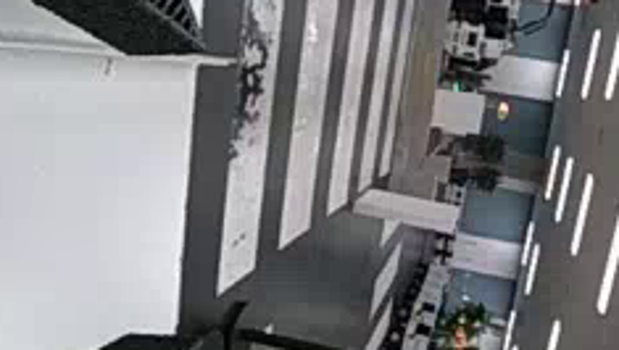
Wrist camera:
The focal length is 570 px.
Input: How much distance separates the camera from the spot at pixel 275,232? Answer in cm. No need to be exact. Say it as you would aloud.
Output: three hundred twenty-three centimetres
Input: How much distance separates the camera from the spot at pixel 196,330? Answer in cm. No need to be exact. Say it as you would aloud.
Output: two hundred fifty-one centimetres
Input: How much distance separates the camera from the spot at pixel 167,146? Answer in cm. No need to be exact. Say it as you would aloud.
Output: sixty-one centimetres
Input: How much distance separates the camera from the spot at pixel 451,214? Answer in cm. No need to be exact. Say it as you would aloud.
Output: five hundred nineteen centimetres
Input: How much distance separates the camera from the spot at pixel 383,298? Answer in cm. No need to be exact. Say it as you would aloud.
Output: eight hundred four centimetres
